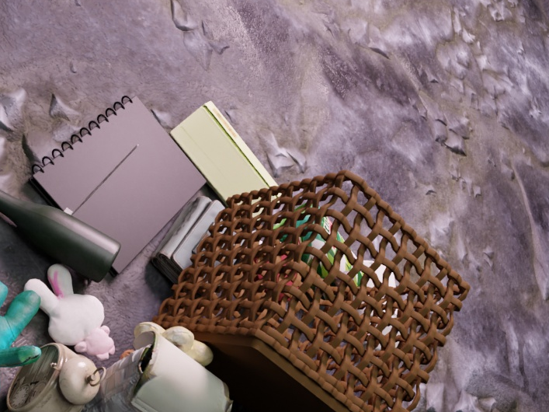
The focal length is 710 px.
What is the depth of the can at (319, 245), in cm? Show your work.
Edges: (296, 208), (360, 285)
True span ≈ 15.4 cm
Span in pixels = √((360 − 296)² + (285 − 208)²) = 100 px
Distance from the camera = focal length × true span ÷ span in pixels = 710 × 15.4 ÷ 100 = 109.3 cm
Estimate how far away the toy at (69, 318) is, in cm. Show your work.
Edges: (52, 265), (106, 360)
True span ≈ 12.5 cm
Span in pixels = √((106 − 52)² + (360 − 265)²) = 109 px
Distance from the camera = focal length × true span ÷ span in pixels = 710 × 12.5 ÷ 109 = 81.4 cm
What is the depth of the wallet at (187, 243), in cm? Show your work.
Edges: (214, 199), (162, 277)
True span ≈ 12.6 cm
Span in pixels = √((214 − 162)² + (277 − 199)²) = 94 px
Distance from the camera = focal length × true span ÷ span in pixels = 710 × 12.6 ÷ 94 = 95.2 cm
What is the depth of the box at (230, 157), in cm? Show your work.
Edges: (195, 110), (258, 189)
True span ≈ 15.3 cm
Span in pixels = √((258 − 195)² + (189 − 110)²) = 101 px
Distance from the camera = focal length × true span ÷ span in pixels = 710 × 15.3 ÷ 101 = 107.6 cm
